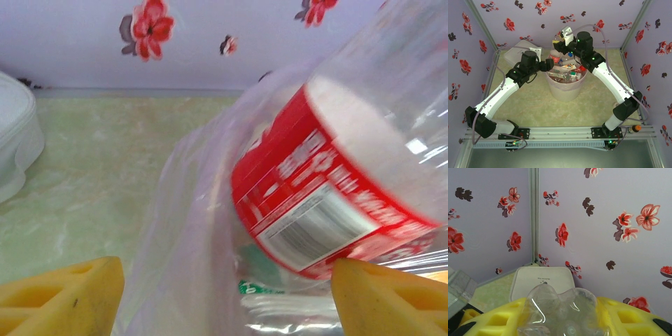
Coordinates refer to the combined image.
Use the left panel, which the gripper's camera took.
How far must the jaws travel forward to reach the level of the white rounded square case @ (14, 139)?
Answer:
The white rounded square case @ (14, 139): 220 millimeters.
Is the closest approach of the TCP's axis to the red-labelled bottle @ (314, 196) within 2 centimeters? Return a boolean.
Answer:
False
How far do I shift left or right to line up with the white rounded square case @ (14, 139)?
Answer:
Estimate: 250 millimeters to the left.
